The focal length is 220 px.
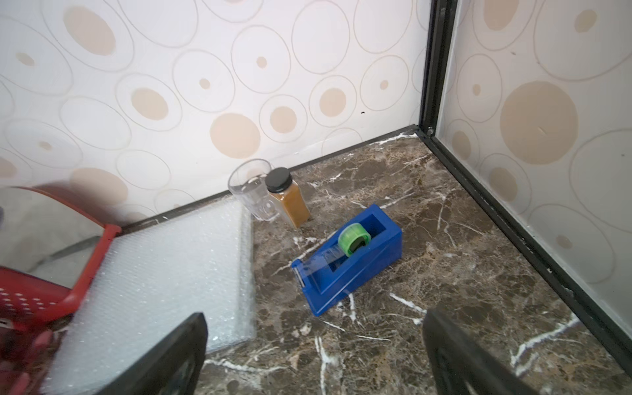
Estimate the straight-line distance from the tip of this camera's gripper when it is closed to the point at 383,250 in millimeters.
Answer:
215

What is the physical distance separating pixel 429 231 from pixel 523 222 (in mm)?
157

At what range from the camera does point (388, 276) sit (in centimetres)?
32.0

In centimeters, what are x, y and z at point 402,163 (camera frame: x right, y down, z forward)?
(17.4, -6.2, 44.2)

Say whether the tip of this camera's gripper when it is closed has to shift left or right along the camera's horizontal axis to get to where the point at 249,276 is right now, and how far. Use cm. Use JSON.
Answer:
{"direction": "left", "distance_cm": 11.0}

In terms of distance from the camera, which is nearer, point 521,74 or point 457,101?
point 521,74

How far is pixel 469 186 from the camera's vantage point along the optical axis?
0.38 metres

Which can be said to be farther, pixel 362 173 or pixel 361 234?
pixel 362 173

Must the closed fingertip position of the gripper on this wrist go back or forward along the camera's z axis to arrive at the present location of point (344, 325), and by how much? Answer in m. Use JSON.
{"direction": "forward", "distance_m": 0.200}

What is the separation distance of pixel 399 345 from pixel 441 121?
1.449 feet

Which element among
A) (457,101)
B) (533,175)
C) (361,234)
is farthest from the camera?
(457,101)

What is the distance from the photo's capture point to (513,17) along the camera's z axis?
284mm

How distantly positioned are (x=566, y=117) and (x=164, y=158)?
66.4 centimetres

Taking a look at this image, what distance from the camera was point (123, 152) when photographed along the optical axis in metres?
0.46

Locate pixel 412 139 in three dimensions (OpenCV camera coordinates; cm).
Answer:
(20.9, -11.3, 47.4)

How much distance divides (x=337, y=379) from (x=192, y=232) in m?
0.37

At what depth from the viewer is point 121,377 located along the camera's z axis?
62 mm

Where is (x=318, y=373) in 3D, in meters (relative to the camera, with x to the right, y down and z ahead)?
(0.004, 0.202, 0.271)

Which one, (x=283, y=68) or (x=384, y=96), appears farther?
(x=384, y=96)

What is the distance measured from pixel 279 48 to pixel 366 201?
298mm

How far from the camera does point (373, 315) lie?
0.964 feet

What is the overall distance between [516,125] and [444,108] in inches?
6.89

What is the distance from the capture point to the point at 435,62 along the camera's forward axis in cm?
42.3

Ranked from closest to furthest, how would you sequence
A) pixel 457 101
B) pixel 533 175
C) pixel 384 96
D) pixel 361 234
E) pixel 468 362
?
pixel 468 362 → pixel 361 234 → pixel 533 175 → pixel 457 101 → pixel 384 96

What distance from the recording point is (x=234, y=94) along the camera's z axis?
42.7 centimetres

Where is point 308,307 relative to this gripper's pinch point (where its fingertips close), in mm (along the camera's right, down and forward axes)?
(-9, 99, 226)

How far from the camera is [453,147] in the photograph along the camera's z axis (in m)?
0.48
